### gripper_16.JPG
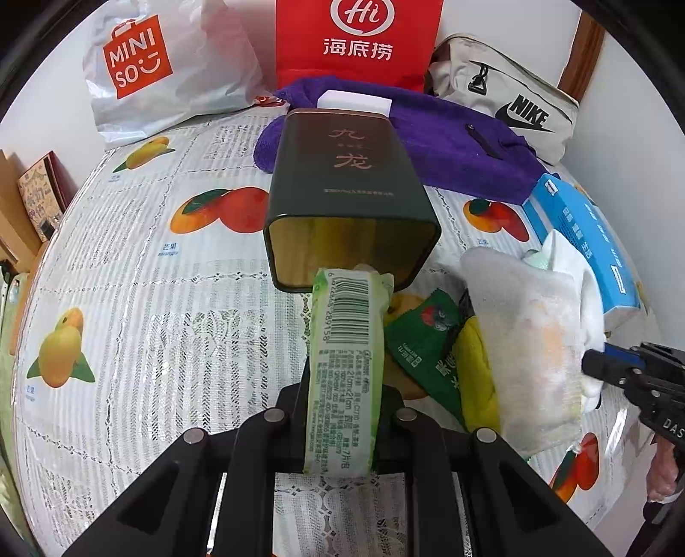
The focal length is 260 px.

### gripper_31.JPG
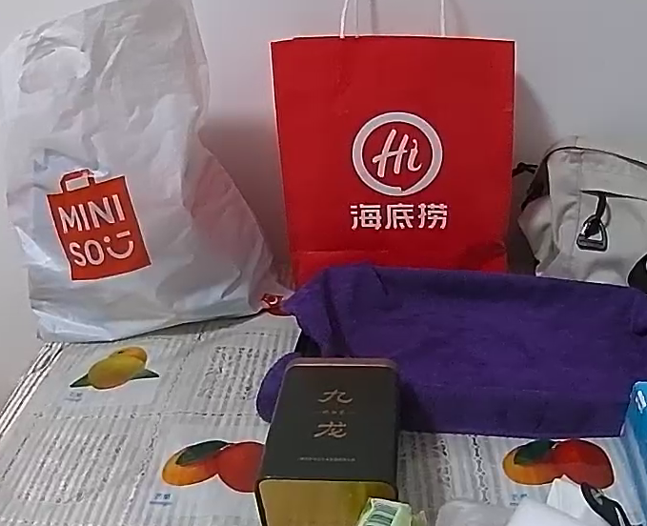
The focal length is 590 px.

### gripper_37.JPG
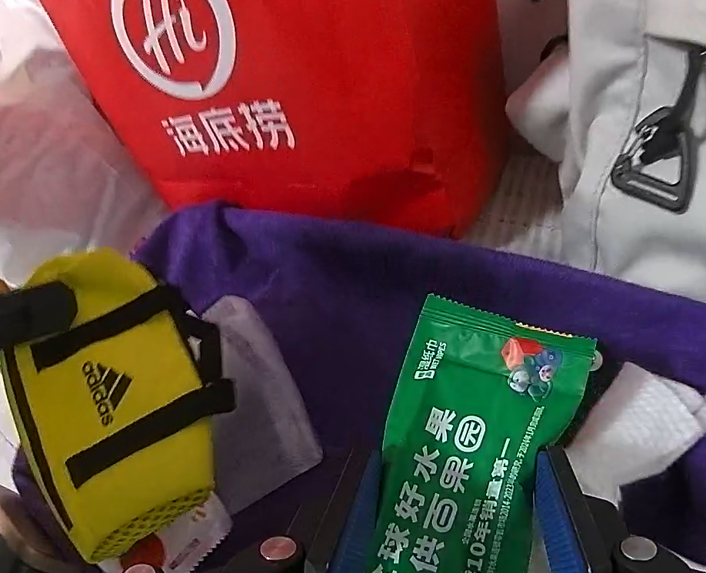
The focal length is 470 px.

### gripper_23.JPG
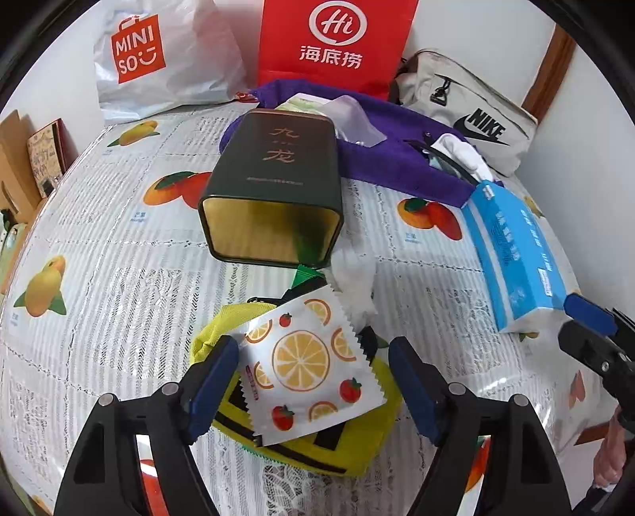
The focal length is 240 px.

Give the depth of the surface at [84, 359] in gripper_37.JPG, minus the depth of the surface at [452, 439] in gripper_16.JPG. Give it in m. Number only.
0.081
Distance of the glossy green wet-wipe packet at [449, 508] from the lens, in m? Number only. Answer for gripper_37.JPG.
0.109
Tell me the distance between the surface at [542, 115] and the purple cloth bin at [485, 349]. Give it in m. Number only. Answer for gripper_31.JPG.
0.331
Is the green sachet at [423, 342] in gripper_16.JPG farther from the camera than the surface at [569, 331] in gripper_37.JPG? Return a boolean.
False
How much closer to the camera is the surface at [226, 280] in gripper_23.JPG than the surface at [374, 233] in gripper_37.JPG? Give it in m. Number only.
0.071
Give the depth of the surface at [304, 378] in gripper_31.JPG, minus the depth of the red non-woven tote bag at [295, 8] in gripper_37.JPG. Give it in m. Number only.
0.224
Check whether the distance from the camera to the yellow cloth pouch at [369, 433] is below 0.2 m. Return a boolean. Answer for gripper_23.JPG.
True
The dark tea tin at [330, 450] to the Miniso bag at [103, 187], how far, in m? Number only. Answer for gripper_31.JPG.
0.312
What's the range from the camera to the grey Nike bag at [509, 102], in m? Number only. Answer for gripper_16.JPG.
0.279
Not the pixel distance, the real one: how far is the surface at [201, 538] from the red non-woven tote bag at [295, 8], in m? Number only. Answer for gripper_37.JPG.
0.216
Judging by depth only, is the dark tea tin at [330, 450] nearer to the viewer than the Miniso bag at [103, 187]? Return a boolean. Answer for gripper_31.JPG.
True
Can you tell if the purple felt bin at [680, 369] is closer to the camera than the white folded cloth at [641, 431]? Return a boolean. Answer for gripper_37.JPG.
False
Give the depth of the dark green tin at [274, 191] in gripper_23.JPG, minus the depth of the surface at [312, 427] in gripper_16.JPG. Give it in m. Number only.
0.049
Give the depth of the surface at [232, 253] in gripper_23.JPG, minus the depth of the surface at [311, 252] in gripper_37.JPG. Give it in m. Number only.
-0.097
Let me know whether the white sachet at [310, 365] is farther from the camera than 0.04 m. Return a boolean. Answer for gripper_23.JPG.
True
